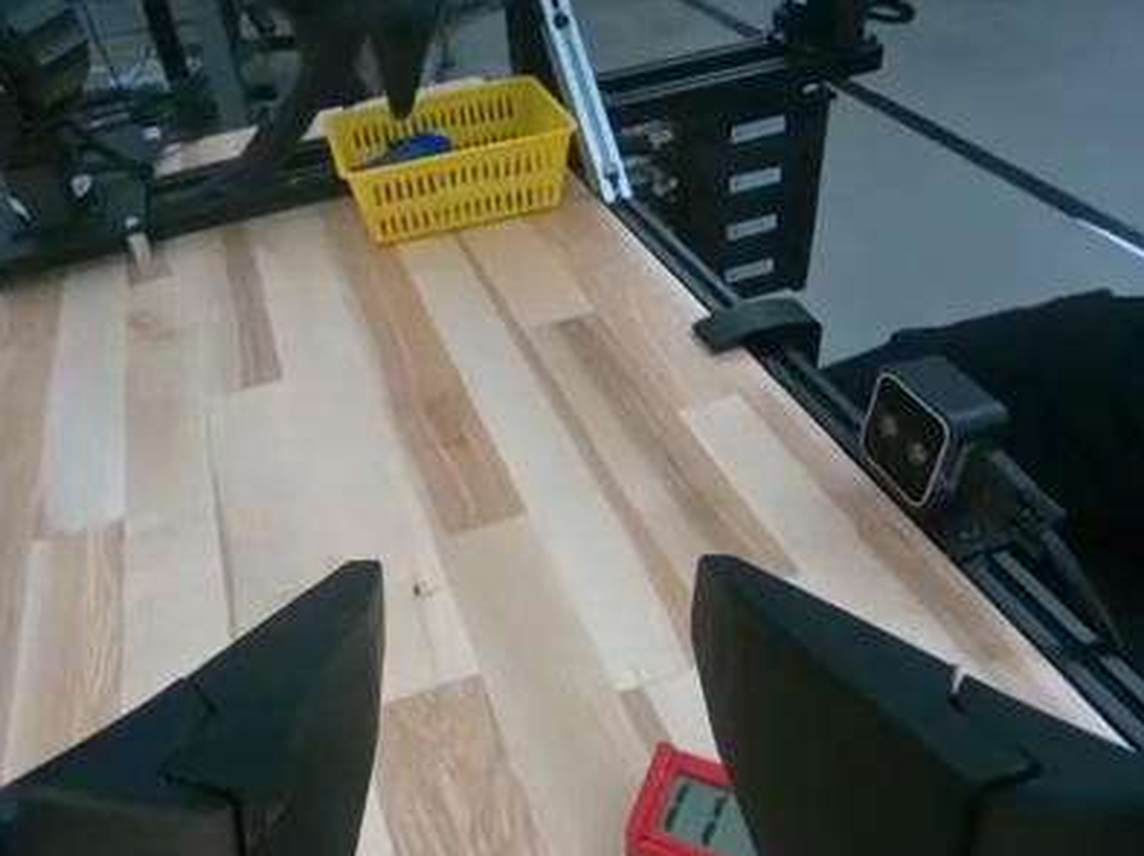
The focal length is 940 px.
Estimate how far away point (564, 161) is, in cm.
61.9
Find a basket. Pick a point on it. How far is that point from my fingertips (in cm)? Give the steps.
Where the fingertips would meet: pixel (552, 600), depth ≈ 11.0 cm
Basket: pixel (495, 178), depth ≈ 61.4 cm
Forward = object depth - fingertip depth = 61.4 - 11.0 = 50.4 cm
Right of the fingertips ≈ 1.0 cm
Down from the fingertips ≈ -18.7 cm
Total distance = sqrt(forward^2 + right^2 + down^2) = sqrt(50.4^2 + 1.0^2 + (-18.7)^2) = 53.8 cm
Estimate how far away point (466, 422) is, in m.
0.471
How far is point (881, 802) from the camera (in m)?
0.069
